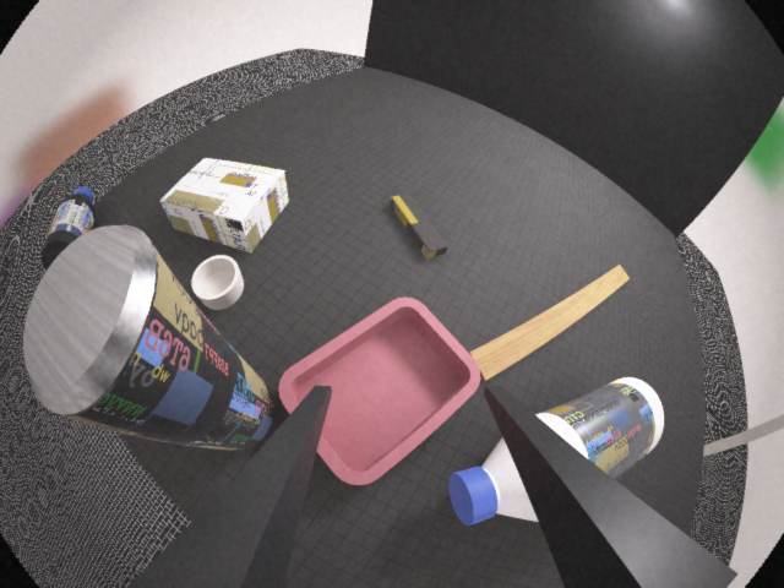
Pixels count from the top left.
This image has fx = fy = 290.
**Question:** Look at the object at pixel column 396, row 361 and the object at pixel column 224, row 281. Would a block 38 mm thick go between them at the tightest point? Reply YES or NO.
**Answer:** YES

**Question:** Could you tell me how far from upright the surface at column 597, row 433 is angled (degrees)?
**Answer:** 70

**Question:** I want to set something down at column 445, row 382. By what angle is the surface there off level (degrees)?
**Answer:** 0

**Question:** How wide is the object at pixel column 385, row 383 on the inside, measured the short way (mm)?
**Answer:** 61

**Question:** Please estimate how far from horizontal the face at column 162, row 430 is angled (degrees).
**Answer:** 90

